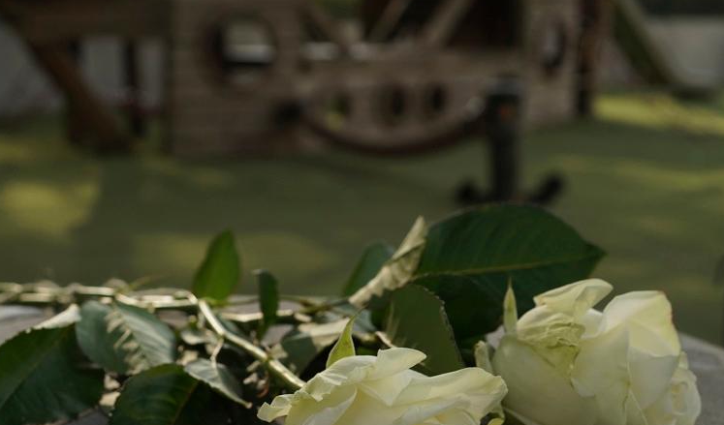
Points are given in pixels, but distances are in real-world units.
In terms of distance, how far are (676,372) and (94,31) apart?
811 centimetres

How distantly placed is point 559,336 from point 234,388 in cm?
26

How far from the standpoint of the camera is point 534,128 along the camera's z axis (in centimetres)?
1127

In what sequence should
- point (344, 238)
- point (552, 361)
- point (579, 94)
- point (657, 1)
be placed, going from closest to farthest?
1. point (552, 361)
2. point (344, 238)
3. point (579, 94)
4. point (657, 1)

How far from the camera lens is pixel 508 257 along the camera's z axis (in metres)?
1.04

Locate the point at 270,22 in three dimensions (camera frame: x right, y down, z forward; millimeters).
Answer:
(-638, -1329, 8933)

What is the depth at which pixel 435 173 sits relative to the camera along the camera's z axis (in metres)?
8.20

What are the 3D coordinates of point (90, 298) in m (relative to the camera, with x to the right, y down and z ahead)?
(-0.26, 0.08, 1.23)

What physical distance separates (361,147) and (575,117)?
4.27 meters

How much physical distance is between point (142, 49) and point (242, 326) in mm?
12386

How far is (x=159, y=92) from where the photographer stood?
13237mm

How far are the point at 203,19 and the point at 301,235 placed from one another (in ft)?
10.5

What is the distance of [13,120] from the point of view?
36.3 feet

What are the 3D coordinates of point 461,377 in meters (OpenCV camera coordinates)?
(0.07, 0.11, 0.84)

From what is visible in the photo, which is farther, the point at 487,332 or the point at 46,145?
the point at 46,145

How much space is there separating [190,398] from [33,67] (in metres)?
12.1

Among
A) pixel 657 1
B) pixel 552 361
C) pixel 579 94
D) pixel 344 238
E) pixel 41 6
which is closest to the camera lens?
pixel 552 361

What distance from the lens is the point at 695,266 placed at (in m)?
5.25

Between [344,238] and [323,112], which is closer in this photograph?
[344,238]

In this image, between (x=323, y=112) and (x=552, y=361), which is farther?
(x=323, y=112)

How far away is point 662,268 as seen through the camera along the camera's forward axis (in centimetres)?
521

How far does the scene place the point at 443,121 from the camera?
10285 mm

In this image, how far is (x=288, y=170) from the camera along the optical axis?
8.29 meters
